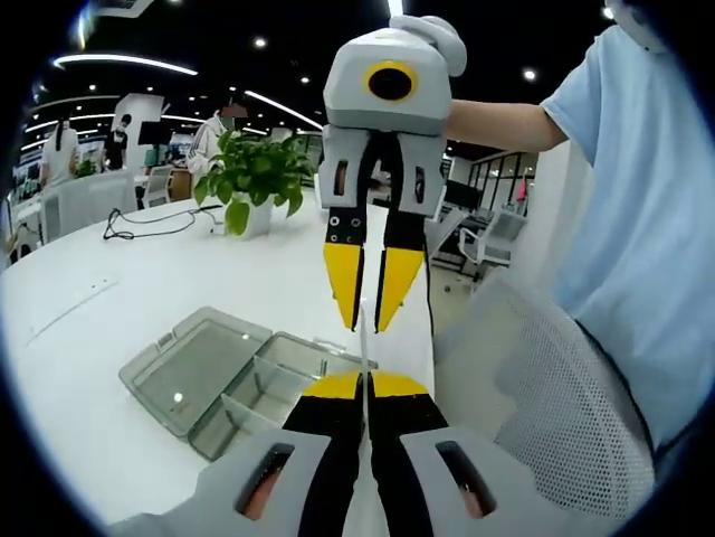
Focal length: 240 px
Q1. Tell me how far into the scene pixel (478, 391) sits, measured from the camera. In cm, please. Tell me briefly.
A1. In this image, the depth of pixel (478, 391) is roughly 23.8 centimetres.

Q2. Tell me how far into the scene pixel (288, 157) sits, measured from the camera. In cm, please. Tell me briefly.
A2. In this image, the depth of pixel (288, 157) is roughly 57.0 centimetres.

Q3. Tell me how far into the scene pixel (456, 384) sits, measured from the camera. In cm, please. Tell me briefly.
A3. In this image, the depth of pixel (456, 384) is roughly 27.1 centimetres.

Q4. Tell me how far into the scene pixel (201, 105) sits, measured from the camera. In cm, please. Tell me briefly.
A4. In this image, the depth of pixel (201, 105) is roughly 332.2 centimetres.

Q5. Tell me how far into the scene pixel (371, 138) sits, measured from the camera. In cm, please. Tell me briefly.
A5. In this image, the depth of pixel (371, 138) is roughly 14.0 centimetres.

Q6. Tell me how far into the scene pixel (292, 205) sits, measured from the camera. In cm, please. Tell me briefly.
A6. In this image, the depth of pixel (292, 205) is roughly 63.3 centimetres.

